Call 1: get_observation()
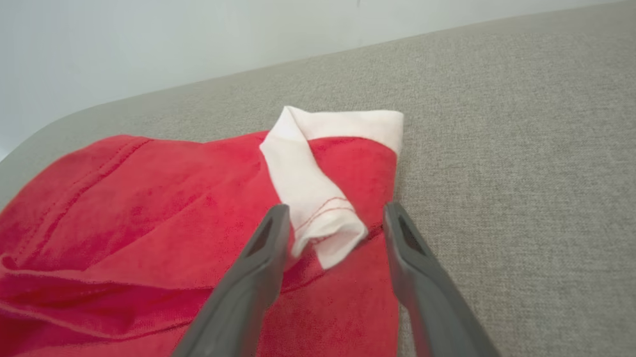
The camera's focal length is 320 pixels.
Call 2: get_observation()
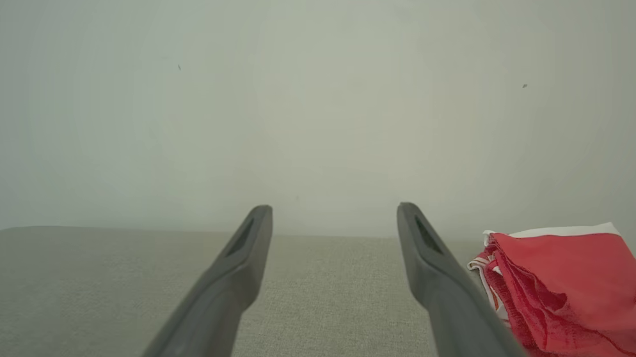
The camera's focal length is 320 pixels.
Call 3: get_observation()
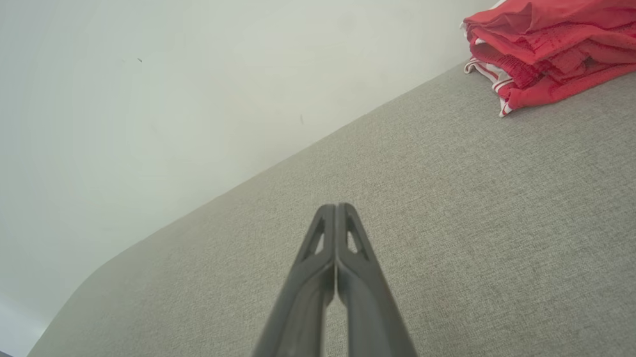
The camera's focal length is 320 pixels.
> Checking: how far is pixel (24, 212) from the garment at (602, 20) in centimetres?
About 114cm.
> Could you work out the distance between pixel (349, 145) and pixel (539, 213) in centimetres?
About 24cm.
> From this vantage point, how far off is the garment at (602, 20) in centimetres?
About 21cm.
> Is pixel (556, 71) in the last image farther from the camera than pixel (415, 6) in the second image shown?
No.
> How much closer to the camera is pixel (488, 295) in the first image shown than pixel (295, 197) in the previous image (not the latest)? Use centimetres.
49cm.
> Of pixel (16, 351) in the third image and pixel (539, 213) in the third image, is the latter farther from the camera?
No.
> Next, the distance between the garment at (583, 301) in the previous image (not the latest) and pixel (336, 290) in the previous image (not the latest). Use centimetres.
About 22cm.
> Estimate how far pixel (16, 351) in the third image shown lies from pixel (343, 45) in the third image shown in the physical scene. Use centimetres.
About 159cm.
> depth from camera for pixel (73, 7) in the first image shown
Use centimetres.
About 56cm.
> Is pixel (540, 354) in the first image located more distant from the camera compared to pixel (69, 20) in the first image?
No.
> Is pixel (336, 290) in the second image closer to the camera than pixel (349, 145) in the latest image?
Yes.
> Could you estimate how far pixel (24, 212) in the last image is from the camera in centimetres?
About 81cm.
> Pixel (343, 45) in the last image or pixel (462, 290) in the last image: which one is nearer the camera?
Pixel (462, 290) in the last image.
